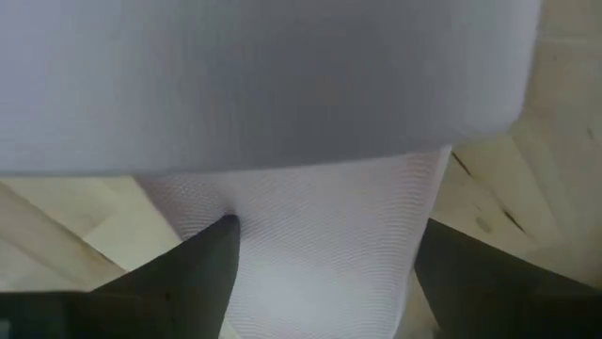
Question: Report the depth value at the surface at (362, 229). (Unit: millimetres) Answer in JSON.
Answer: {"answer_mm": 115}

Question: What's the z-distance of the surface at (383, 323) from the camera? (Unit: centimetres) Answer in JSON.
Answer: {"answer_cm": 14.1}

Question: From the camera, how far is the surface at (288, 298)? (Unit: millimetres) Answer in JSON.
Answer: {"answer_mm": 139}

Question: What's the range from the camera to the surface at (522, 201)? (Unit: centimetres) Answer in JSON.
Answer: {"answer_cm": 10.1}

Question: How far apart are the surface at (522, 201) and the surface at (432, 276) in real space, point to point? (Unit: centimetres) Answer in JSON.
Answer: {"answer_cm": 4.3}

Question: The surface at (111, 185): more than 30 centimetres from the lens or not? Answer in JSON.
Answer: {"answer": false}

